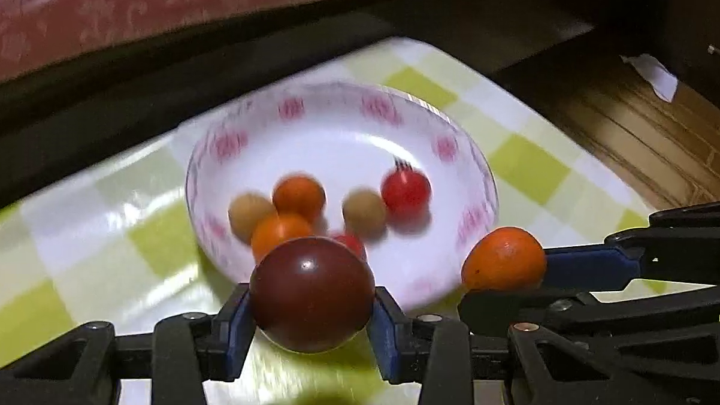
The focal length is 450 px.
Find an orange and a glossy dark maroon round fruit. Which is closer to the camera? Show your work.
Orange: pixel (289, 225), depth ~ 22.4 cm
Glossy dark maroon round fruit: pixel (312, 290), depth ~ 12.3 cm
Comparison: 12.3 < 22.4
Answer: glossy dark maroon round fruit
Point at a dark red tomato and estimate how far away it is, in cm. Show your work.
Position in the image: (405, 187)
Endpoints: (390, 217), (419, 171)
Size in pixels = sqrt((419 - 390)**2 + (217 - 171)**2) = 54 px
Actual size ~ 3.2 cm
Depth = focal length * actual size / size in pixels = 450 * 3.2 / 54 = 26.7 cm
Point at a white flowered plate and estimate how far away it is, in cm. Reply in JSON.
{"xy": [342, 133], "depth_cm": 30.9}
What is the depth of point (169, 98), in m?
0.305
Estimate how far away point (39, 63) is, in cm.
24.0
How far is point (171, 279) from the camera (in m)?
0.238
